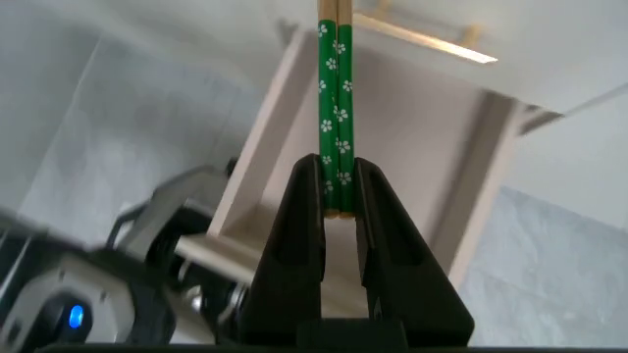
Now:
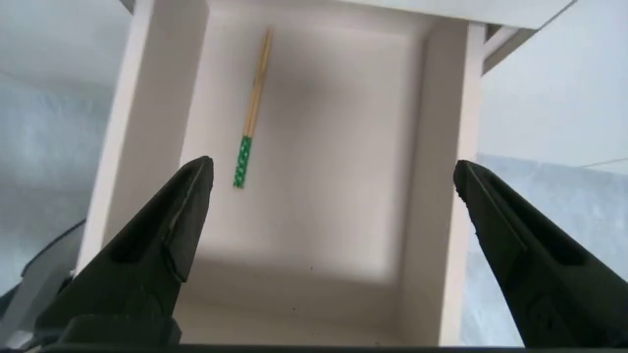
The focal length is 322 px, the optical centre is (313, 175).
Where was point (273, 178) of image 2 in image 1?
hidden
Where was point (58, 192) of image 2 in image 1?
[178, 140]
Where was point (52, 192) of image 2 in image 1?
[173, 139]
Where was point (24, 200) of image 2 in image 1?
[153, 140]
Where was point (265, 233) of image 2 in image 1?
hidden
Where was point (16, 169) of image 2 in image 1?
[153, 115]
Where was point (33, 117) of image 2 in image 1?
[174, 79]
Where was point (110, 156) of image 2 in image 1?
[260, 134]
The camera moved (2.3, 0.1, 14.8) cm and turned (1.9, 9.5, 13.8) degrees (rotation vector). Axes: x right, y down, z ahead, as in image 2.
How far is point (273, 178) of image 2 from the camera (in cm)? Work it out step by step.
In image 1: hidden, so can't triangulate
Estimated depth ≈ 42.0 cm
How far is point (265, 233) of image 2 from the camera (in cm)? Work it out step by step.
In image 1: hidden, so can't triangulate
Estimated depth ≈ 41.9 cm
